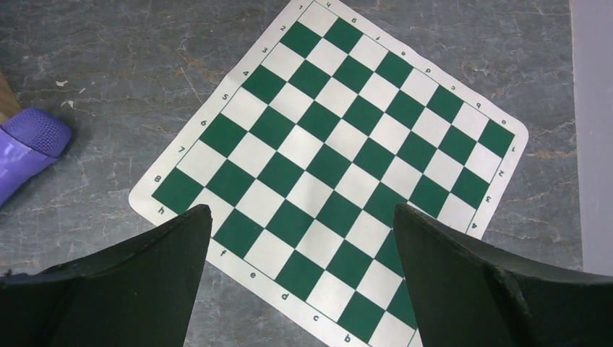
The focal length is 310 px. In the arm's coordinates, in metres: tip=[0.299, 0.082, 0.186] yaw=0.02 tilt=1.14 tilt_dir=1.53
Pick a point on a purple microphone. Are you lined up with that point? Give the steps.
Purple microphone: pixel (35, 135)
Spot straight below the gripper: (282, 233)
Gap right in the picture ~ -0.217 m
Gap up in the picture ~ 0.078 m
Picture right, in the arm's axes = (cos(yaw), sin(yaw)) = (cos(0.02), sin(0.02)) = (1.000, 0.020)
Picture up, in the arm's axes = (-sin(yaw), cos(yaw)) = (-0.020, 1.000)
Move = gap right * picture right + gap up * picture up = -0.217 * (1.000, 0.020) + 0.078 * (-0.020, 1.000) = (-0.219, 0.074) m
Target = tip + move = (0.299, 0.082) + (-0.219, 0.074) = (0.080, 0.156) m
Length of the move = sqrt((-0.219)**2 + 0.074**2) = 0.231 m
Lined up (within 0.02 m)? 0.231 >= 0.02, so no
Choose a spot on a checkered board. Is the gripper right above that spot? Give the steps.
Checkered board: pixel (337, 131)
Spot straight below the gripper: (282, 233)
Gap right in the picture ~ 0.059 m
Gap up in the picture ~ 0.112 m
Picture right, in the arm's axes = (cos(yaw), sin(yaw)) = (cos(0.02), sin(0.02)) = (1.000, 0.020)
Picture up, in the arm's axes = (-sin(yaw), cos(yaw)) = (-0.020, 1.000)
Move = gap right * picture right + gap up * picture up = 0.059 * (1.000, 0.020) + 0.112 * (-0.020, 1.000) = (0.057, 0.113) m
Target = tip + move = (0.299, 0.082) + (0.057, 0.113) = (0.356, 0.195) m
Length of the move = sqrt(0.057**2 + 0.113**2) = 0.127 m
Lined up (within 0.02 m)? 0.127 >= 0.02, so no
